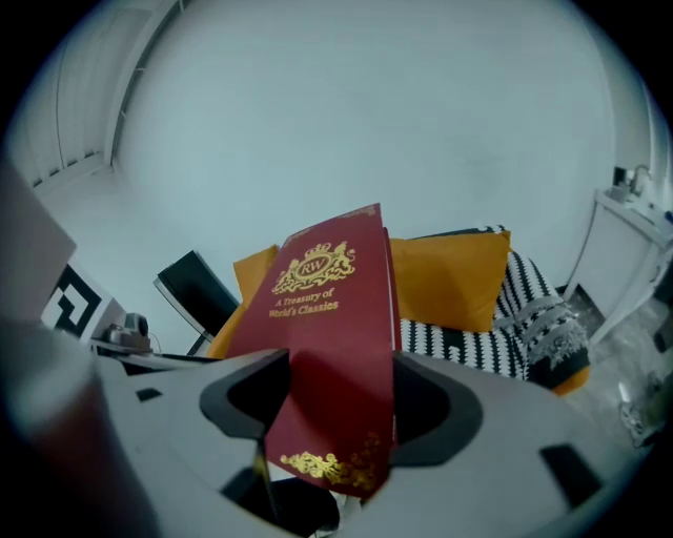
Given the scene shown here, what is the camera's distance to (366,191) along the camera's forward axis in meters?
0.62

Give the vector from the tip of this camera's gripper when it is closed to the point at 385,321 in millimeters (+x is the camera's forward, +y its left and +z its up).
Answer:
(1, -40, 19)

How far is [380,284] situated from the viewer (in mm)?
124

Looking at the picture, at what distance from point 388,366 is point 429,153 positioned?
70.3cm

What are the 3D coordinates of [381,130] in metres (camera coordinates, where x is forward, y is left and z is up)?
(0.460, -0.156, 0.522)

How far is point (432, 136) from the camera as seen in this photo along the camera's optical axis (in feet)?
1.39

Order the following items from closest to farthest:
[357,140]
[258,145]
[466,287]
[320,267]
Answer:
[320,267]
[466,287]
[357,140]
[258,145]

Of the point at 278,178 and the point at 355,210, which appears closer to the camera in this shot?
the point at 355,210

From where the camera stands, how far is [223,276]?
1.24 metres

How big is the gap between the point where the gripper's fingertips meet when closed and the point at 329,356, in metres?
0.008

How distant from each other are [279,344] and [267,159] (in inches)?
31.38

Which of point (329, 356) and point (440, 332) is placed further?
point (440, 332)

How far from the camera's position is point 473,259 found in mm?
394

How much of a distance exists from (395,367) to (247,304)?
1008 mm

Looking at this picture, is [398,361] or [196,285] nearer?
[398,361]

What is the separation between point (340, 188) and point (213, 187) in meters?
0.76

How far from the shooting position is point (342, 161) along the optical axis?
1.843 ft

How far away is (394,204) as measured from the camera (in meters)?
0.62

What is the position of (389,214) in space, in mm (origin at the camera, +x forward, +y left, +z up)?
(657, -223, 254)

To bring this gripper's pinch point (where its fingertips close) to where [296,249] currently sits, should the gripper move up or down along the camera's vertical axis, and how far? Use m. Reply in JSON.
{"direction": "up", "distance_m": 0.084}

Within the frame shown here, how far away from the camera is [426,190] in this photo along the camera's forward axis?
557 mm

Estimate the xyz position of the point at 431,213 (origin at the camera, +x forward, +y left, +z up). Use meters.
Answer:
(0.607, -0.401, 0.254)

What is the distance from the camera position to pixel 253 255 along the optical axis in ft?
2.88

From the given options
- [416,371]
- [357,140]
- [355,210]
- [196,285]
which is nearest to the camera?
[416,371]

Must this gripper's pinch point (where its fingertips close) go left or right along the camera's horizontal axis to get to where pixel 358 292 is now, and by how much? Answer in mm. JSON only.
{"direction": "right", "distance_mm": 23}

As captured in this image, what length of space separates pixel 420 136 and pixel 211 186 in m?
1.09
